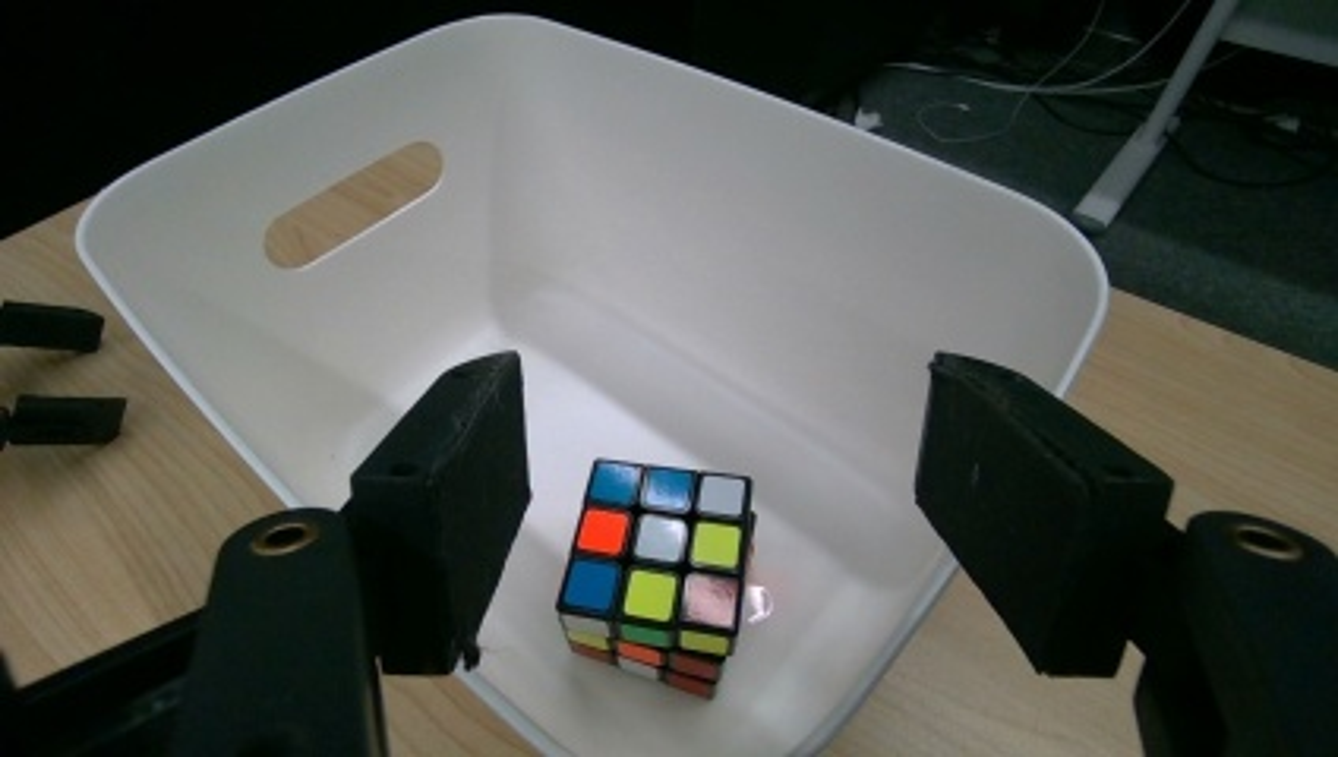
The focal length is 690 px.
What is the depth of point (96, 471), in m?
0.325
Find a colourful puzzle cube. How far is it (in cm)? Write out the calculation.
Position in the image: (661, 544)
Opposite edges: (634, 669), (684, 470)
Apparent size = √((684 - 634)² + (669 - 470)²) = 205 px
Real size ≈ 7.0 cm
Depth = focal length × real size / apparent size = 690 × 7.0 / 205 = 23.6 cm
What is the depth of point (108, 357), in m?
0.373
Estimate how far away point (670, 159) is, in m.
0.271
